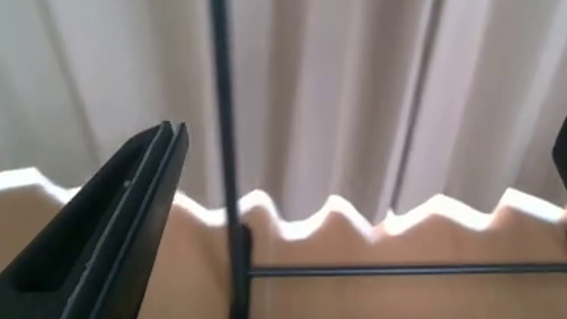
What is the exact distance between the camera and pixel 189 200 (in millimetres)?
1194

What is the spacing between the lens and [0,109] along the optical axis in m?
1.057

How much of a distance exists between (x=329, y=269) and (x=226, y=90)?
0.541 m

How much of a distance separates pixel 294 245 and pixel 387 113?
35.7 centimetres

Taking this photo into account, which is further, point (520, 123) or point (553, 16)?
point (520, 123)

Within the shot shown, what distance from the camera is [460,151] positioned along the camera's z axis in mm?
1086

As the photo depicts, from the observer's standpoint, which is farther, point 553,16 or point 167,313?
point 167,313

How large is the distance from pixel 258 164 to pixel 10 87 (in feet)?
1.613

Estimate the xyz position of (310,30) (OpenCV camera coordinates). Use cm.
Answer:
(4.6, -21.6, 85.5)

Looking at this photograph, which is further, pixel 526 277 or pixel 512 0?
pixel 526 277

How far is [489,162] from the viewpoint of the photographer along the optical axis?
1068 millimetres

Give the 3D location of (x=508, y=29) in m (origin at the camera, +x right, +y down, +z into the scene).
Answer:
(0.398, -0.231, 0.870)

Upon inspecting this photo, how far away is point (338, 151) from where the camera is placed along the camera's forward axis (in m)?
1.090

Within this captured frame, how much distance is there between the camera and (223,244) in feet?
3.650

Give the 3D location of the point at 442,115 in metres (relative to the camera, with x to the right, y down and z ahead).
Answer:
(0.315, -0.088, 0.992)

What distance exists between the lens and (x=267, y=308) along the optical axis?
998 mm

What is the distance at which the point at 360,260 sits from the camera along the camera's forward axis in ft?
3.550

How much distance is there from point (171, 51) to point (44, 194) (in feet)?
1.724

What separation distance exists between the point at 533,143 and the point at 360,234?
43.4cm

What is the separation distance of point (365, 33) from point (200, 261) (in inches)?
22.39

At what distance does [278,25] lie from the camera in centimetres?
87.1
